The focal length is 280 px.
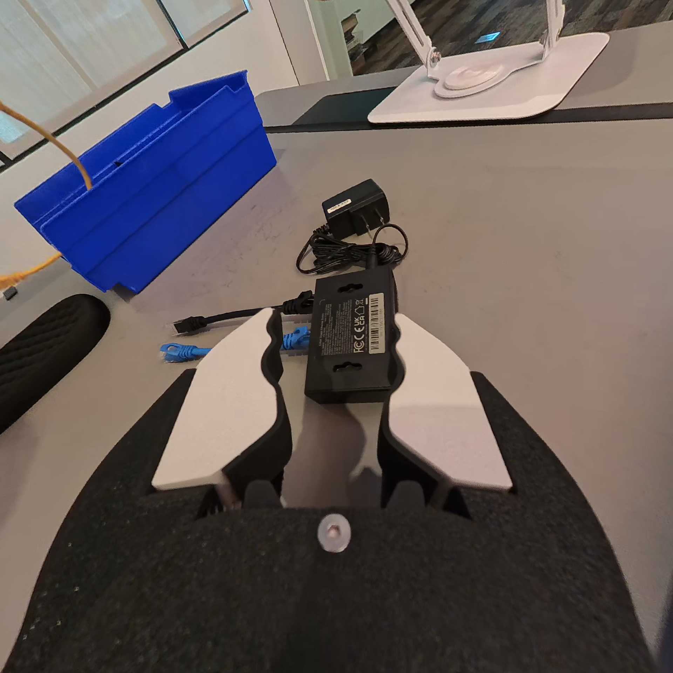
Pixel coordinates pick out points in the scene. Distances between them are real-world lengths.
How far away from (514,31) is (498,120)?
10.324ft

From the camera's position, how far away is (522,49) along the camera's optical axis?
336 millimetres

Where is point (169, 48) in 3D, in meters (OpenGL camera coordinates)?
(-1.304, 2.240, -2.199)

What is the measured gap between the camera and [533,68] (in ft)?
1.010

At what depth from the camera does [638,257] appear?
16.4 cm

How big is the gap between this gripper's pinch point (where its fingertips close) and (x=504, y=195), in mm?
189

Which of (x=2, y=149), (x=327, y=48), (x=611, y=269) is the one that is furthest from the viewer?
(x=327, y=48)

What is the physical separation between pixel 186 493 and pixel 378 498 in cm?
11.0

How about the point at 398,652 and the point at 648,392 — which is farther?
the point at 648,392

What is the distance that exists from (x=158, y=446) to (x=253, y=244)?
0.930 ft

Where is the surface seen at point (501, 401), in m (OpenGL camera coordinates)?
(0.047, -0.018, -0.080)

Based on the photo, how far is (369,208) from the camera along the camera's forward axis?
24.3cm

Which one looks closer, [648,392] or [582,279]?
[648,392]

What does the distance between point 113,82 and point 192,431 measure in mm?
3163

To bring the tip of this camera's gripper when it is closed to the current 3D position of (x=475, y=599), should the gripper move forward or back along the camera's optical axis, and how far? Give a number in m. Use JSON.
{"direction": "back", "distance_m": 0.101}

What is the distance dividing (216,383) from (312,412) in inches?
4.05

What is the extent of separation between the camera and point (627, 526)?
0.109 m

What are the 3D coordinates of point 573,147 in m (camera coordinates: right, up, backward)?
(0.193, 0.153, -0.230)

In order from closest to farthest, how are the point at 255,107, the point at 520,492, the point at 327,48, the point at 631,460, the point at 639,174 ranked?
the point at 520,492 → the point at 631,460 → the point at 639,174 → the point at 255,107 → the point at 327,48

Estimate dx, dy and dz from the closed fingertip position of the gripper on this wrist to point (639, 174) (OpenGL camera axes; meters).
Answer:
(0.208, 0.101, -0.051)

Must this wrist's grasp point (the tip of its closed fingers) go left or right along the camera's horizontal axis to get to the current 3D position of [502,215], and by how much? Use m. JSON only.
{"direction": "right", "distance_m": 0.127}

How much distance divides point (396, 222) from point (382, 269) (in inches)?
3.73

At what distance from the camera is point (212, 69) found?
2.405m

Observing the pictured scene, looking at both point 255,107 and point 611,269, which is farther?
point 255,107

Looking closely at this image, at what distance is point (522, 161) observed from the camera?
0.791ft

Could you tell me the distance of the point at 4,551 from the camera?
7.82 inches

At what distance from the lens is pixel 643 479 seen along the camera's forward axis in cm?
11.4
